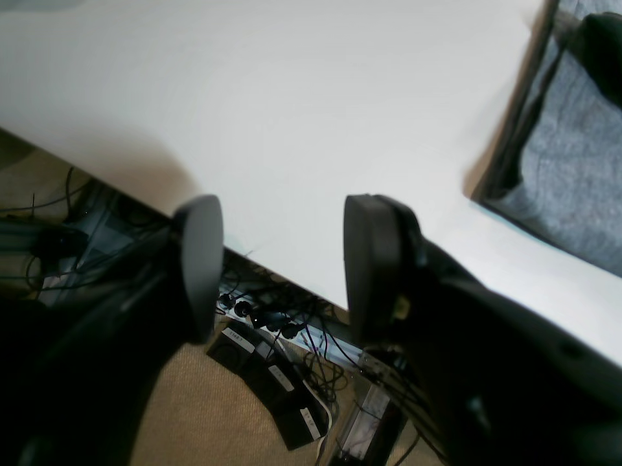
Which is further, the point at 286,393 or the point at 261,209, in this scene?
the point at 286,393

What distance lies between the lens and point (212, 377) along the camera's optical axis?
95.2cm

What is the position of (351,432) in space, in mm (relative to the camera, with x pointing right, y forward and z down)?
(108, 951, 539)

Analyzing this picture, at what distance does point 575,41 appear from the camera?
0.218 m

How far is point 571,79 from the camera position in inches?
8.50

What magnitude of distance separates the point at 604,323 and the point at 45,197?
1.090 m

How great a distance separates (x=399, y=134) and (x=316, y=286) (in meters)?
0.097

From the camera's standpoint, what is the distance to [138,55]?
18.6 centimetres

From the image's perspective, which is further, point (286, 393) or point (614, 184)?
point (286, 393)

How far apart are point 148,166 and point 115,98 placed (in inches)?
1.63

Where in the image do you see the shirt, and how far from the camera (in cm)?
[601,195], 21.2 cm

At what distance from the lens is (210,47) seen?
19.1 cm

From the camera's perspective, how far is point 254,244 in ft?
0.610

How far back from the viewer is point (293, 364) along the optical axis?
950 mm

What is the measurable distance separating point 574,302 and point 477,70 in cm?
14.7

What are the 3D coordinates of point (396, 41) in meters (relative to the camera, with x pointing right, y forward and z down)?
(0.049, 0.206, -0.110)

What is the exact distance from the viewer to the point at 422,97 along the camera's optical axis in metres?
0.206

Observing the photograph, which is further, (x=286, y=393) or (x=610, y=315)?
(x=286, y=393)
